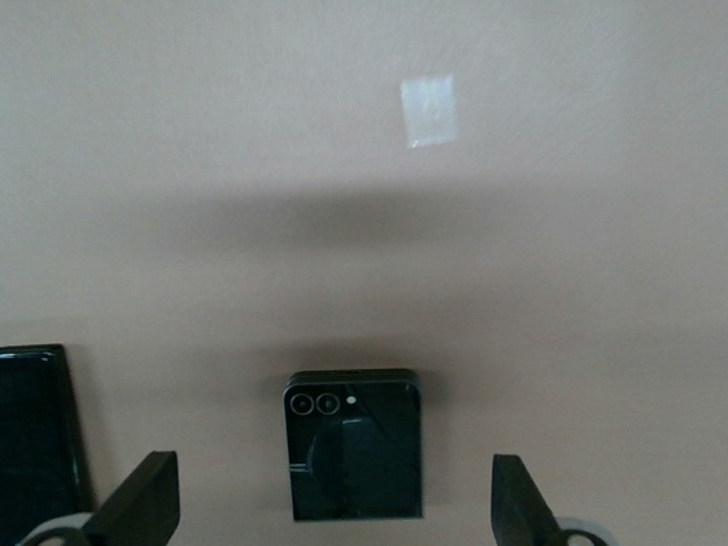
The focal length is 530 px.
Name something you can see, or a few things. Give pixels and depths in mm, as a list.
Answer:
- black flip phone (354, 445): 274 mm
- slab phone (3, 445): 287 mm

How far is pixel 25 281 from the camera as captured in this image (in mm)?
275

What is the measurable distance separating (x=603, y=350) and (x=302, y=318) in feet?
0.529

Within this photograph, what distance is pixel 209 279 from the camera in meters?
0.273

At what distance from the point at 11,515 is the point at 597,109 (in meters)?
0.379

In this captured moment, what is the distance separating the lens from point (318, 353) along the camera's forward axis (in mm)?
283

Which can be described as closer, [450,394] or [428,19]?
[428,19]

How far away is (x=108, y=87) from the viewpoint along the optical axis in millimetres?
250

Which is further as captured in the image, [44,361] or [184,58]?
[44,361]

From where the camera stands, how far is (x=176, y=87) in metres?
0.249

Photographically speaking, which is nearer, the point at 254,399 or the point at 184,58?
the point at 184,58

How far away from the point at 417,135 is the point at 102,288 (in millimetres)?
179

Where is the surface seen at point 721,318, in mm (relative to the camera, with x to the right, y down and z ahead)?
(189, 24, 277)

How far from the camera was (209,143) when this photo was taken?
0.256m

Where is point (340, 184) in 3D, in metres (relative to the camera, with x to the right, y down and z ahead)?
(-0.012, -0.043, 0.261)

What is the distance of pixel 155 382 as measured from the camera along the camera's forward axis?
28.8 cm

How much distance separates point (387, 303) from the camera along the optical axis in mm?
276

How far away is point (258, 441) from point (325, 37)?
0.213 m
